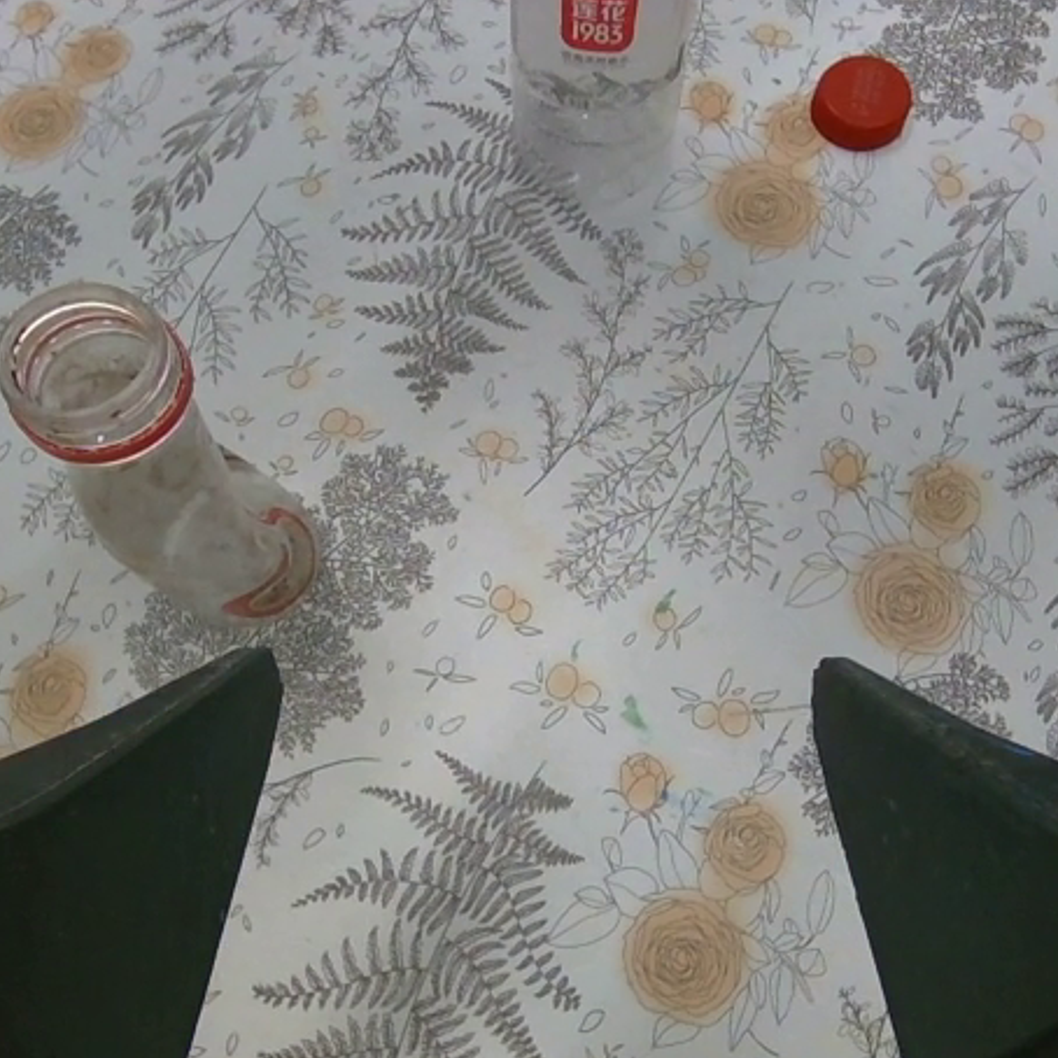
If the bottle seen at (94, 371) and the red cap seen at (861, 103) were accidentally swapped, on which side of the bottle seen at (94, 371) would the red cap seen at (861, 103) then be, left or right?
Left
Hauling the red cap seen at (861, 103) over to the bottle seen at (94, 371), which side of the red cap seen at (861, 103) is the leading side, right or left?
Left
If someone denied that the red cap seen at (861, 103) is nearer the camera than the bottle seen at (94, 371), would they be wrong or right?
Right
If you swept your eyes down from the top edge of the picture, which of the bottle seen at (94, 371) or the red cap seen at (861, 103) would you come to first?
The red cap
